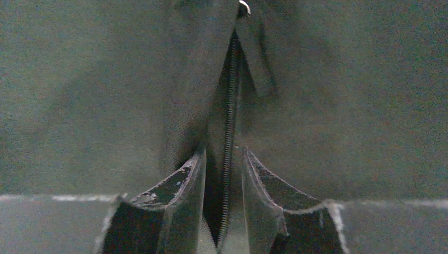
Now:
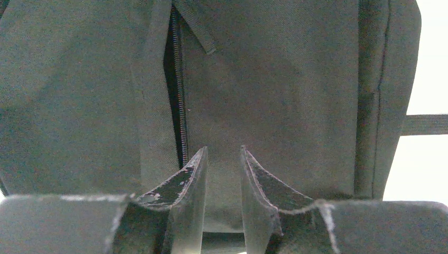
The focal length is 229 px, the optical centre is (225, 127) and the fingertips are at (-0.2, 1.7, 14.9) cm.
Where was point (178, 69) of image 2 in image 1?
[231, 108]
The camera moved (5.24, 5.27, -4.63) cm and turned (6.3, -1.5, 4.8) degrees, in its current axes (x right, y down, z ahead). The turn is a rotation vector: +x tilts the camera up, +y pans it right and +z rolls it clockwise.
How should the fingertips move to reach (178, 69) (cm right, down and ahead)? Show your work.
Match in image 1: (231, 108)
Lens distortion: small
Corrected for the turn = (231, 108) rotated by (-6.3, 1.5, -4.8) degrees = (236, 133)
Shift in y = 133 − 69 = 64 px
Pixels from centre = 133 − 127 = 6 px
Depth = (focal length × move down − pixels from centre × move ahead) ÷ shift = (229 × 5.27 − 6 × (-4.63)) ÷ 64 = (1206.83 − (-27.78)) ÷ 64 = 1234.61 ÷ 64 = 19.3 cm
Right of the camera = (x − centre x) × depth ÷ focal length = (178 − 225) × 19.3 ÷ 229 = -4.0 cm
Down from the camera = (y − centre y) × depth ÷ focal length = (69 − 127) × 19.3 ÷ 229 = -4.9 cm
From the fingertips = (right, down, depth) − fingertips = (-4.0, -4.9, 19.3) − (-0.2, 1.7, 14.9) = (-3.8, -6.6, 4.4) cm
Between the fingers? no
